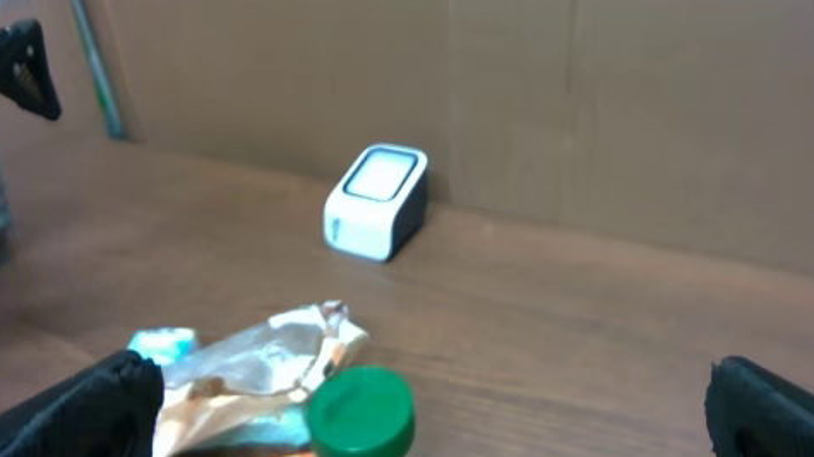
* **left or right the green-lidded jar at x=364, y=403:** Left
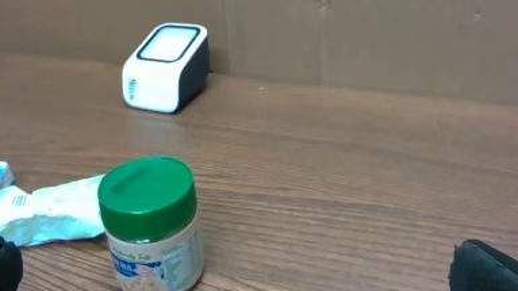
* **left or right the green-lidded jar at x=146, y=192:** Left
